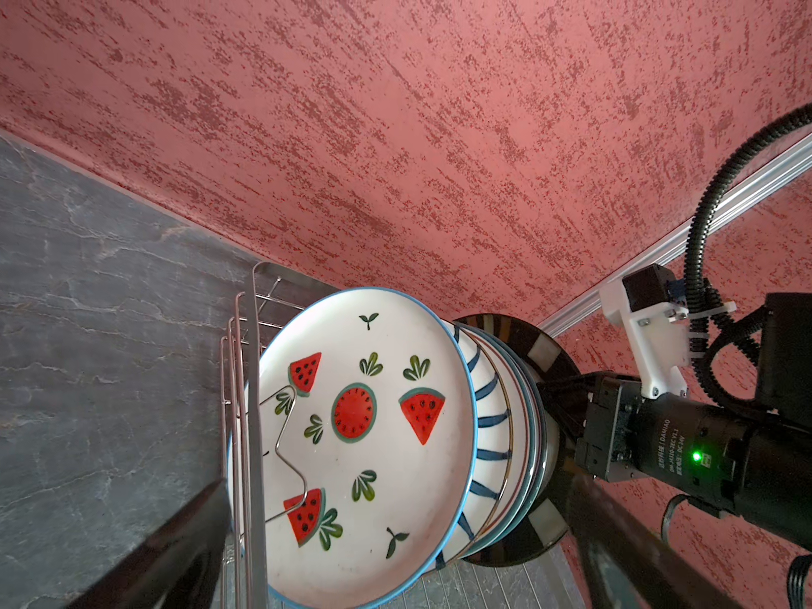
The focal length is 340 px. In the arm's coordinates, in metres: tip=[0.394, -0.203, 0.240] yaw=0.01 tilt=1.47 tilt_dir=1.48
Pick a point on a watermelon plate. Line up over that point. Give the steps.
Watermelon plate: at (365, 448)
Where the gripper would land: below the picture
Gap right in the picture ≈ 0.071 m
Gap up in the picture ≈ 0.098 m
Picture right, in the arm's axes = (cos(yaw), sin(yaw)) = (cos(0.01), sin(0.01)) = (1.000, 0.010)
Picture up, in the arm's axes = (-sin(yaw), cos(yaw)) = (-0.010, 1.000)
Move = gap right × picture right + gap up × picture up = 0.071 × (1.000, 0.010) + 0.098 × (-0.010, 1.000) = (0.070, 0.099) m
New position = tip + move = (0.394, -0.203) + (0.070, 0.099) = (0.464, -0.104) m
Distance to move = √(0.070² + 0.099²) = 0.121 m
Lined up to begin with (within 0.02 m)? 0.121 ≥ 0.02, so no
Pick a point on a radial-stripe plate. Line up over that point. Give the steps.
Radial-stripe plate: at (491, 416)
Where the gripper would land: below the picture
Gap right in the picture ≈ 0.136 m
Gap up in the picture ≈ 0.120 m
Picture right, in the arm's axes = (cos(yaw), sin(yaw)) = (cos(0.01), sin(0.01)) = (1.000, 0.010)
Picture up, in the arm's axes = (-sin(yaw), cos(yaw)) = (-0.010, 1.000)
Move = gap right × picture right + gap up × picture up = 0.136 × (1.000, 0.010) + 0.120 × (-0.010, 1.000) = (0.135, 0.121) m
New position = tip + move = (0.394, -0.203) + (0.135, 0.121) = (0.529, -0.082) m
Distance to move = √(0.135² + 0.121²) = 0.181 m
Lined up to begin with (within 0.02 m)? 0.181 ≥ 0.02, so no
